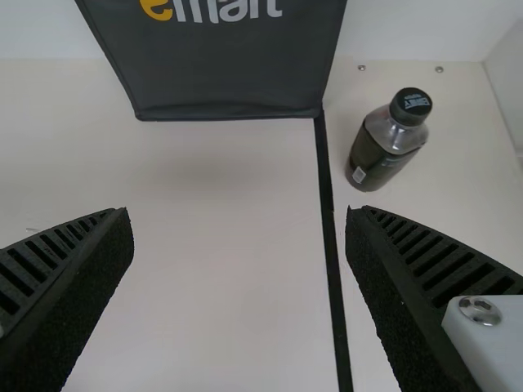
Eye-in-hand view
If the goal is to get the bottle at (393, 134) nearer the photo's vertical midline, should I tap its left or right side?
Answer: Right.
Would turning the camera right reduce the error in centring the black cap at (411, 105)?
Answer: Yes.
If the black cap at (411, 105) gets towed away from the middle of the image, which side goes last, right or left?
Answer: Left.
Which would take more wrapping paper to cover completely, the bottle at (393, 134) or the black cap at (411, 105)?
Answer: The bottle.
